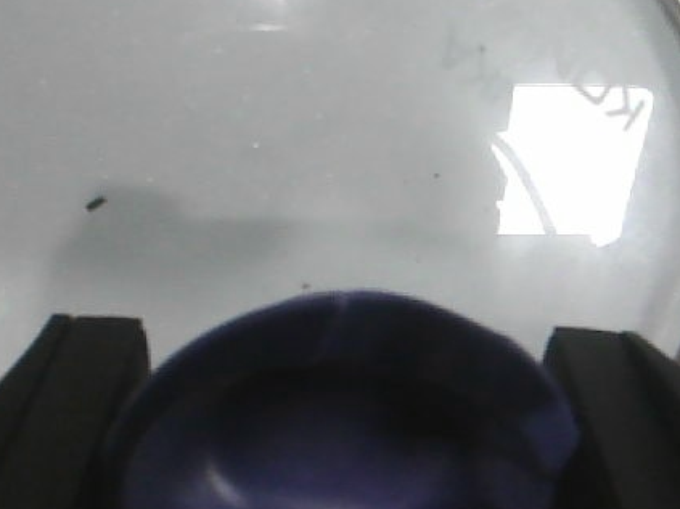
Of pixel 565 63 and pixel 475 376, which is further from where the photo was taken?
pixel 565 63

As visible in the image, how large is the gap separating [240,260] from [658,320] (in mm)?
90

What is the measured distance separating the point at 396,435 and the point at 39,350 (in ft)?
0.146

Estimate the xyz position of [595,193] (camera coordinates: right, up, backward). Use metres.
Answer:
(0.050, 0.012, -0.155)

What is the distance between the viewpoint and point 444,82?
0.462 feet

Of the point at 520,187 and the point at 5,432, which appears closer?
the point at 5,432

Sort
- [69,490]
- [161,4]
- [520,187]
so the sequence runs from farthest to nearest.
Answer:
[520,187] → [161,4] → [69,490]

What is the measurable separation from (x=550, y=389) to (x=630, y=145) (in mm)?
75

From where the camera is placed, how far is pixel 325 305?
91 millimetres

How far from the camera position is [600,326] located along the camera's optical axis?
17.0 centimetres

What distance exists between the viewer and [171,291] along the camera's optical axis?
0.503ft

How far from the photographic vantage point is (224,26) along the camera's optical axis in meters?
0.132

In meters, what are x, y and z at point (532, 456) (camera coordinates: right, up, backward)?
(0.023, -0.024, -0.096)

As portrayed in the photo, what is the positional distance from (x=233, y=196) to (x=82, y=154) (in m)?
0.028

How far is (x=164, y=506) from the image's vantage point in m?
0.096

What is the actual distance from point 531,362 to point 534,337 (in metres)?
0.079

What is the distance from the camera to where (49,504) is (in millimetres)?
77

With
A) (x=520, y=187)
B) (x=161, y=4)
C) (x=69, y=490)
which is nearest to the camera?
(x=69, y=490)

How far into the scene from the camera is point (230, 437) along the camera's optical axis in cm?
9.7

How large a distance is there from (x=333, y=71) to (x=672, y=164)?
7.0 centimetres

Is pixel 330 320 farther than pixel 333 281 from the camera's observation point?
No

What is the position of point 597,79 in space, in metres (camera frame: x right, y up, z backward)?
(0.047, 0.032, -0.144)

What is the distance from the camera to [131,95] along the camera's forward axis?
0.136 metres
